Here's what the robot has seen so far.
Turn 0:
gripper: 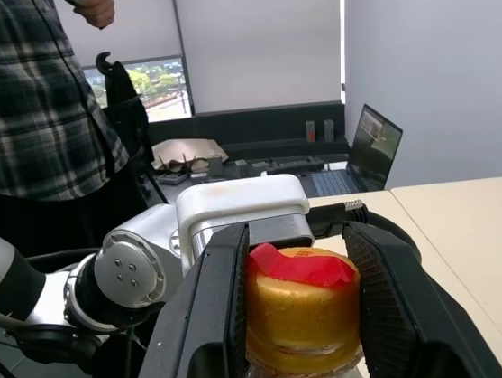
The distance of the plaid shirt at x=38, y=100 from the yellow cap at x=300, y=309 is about 30.9 inches.
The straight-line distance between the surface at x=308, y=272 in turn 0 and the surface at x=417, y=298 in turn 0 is 1.0 inches.
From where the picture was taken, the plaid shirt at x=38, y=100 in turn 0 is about 27.8 inches away.
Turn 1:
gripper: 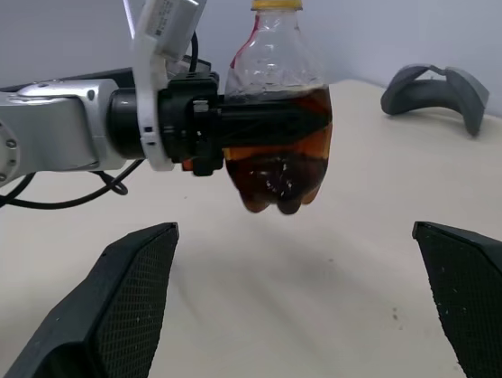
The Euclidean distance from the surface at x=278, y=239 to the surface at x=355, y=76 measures 24.7 inches.
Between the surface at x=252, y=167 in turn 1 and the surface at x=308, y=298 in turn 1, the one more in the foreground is the surface at x=252, y=167 in turn 1.
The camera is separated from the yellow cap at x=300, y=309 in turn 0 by 3.0 inches.
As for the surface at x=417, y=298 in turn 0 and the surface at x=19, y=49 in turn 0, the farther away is the surface at x=19, y=49 in turn 0.
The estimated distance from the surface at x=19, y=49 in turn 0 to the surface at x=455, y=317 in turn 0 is 32.2 inches.
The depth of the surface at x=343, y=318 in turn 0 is 3.1 inches.
